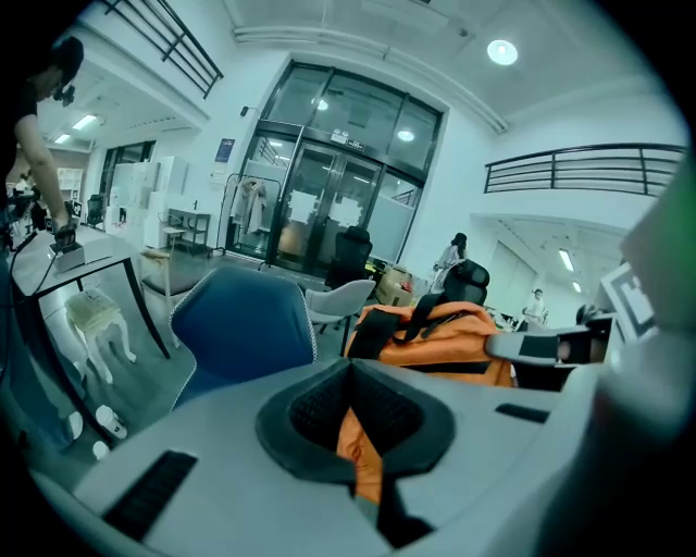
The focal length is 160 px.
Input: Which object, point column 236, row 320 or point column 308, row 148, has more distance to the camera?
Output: point column 308, row 148
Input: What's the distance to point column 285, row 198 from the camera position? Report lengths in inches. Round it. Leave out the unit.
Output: 110
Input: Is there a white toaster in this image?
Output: no
